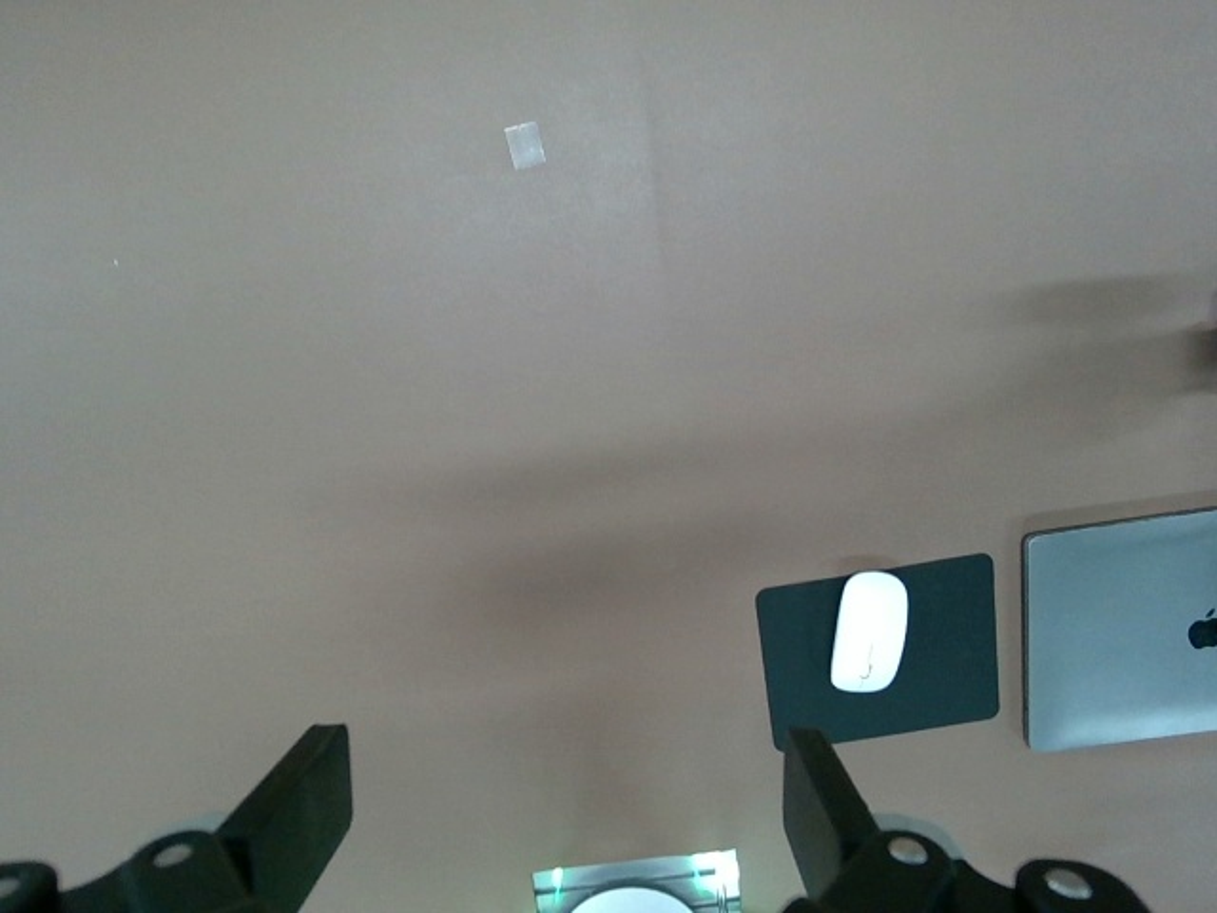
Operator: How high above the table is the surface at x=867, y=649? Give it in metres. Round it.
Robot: 0.02 m
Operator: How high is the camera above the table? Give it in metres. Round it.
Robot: 0.59 m
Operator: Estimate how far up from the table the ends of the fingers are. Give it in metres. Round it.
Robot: 0.45 m
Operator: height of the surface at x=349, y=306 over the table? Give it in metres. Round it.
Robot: 0.00 m
